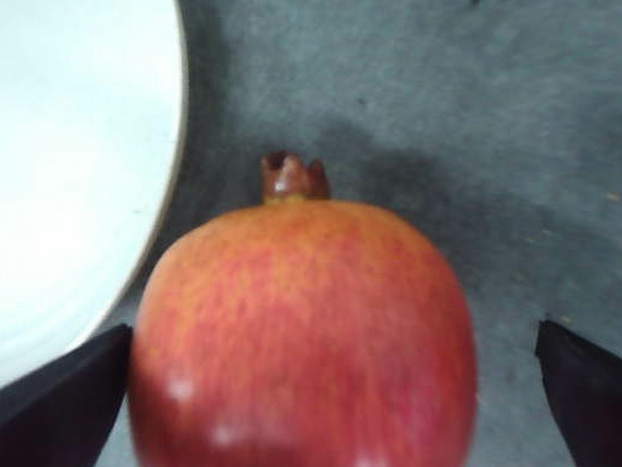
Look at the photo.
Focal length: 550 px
The image puts the small crown at (294, 177) at a depth of 11.9 centimetres.
The surface at (53, 110) is at a depth of 18.1 centimetres.
The z-distance from the camera to the surface at (165, 433) is 9.4 centimetres.
